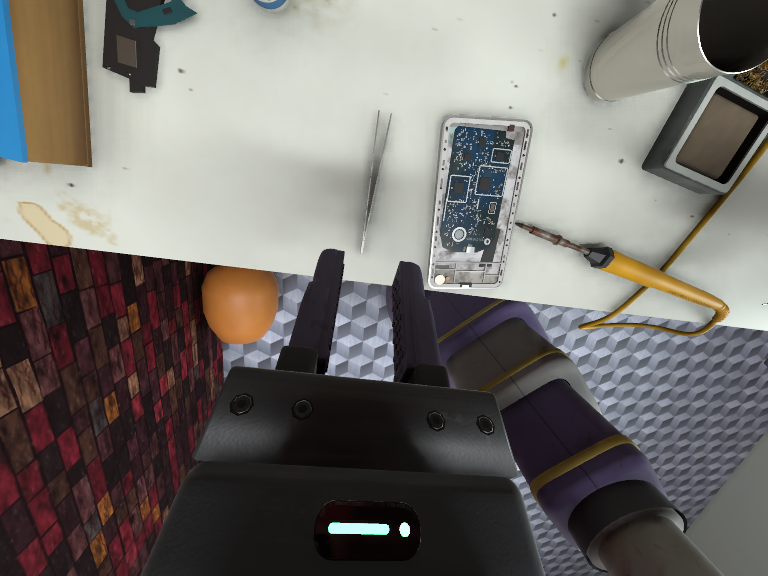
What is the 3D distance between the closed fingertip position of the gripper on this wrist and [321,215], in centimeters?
13.4

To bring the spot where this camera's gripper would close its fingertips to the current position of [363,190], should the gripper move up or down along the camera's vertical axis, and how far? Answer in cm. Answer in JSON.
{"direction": "up", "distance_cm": 7.6}

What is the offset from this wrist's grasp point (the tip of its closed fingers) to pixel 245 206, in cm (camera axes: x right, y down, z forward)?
(-11.2, -6.1, 10.4)

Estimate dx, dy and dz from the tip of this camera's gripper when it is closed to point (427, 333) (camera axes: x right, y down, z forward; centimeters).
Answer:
(2.2, 2.5, -3.3)

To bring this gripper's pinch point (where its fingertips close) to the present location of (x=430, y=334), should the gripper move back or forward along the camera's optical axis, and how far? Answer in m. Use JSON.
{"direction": "back", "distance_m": 0.033}

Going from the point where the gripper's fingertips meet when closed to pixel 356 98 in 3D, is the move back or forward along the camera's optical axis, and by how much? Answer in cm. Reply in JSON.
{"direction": "forward", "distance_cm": 8.4}

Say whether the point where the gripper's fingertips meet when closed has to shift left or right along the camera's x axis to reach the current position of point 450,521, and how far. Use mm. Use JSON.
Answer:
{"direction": "right", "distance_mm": 19}

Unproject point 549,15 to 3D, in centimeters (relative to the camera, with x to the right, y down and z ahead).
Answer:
(12.6, -20.7, 20.7)

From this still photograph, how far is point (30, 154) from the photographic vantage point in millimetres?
173

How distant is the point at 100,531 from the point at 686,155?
1.153 metres

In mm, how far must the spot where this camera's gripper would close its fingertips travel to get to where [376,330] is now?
1032

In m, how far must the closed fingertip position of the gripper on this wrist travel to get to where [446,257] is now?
0.148

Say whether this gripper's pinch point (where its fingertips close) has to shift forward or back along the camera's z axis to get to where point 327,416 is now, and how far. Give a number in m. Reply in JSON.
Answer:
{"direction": "back", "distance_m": 0.069}

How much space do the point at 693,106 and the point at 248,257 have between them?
396mm

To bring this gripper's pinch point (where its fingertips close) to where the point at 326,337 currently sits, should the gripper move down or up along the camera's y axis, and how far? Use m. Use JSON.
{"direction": "down", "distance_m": 0.025}

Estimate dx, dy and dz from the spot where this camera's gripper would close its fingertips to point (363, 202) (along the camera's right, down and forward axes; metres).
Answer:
(-0.011, -0.067, 0.111)

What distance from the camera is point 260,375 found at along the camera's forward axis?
6.5cm

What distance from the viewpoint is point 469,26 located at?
20.5 cm

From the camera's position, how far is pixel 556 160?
9.58 inches

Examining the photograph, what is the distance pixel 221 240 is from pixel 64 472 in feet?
2.087
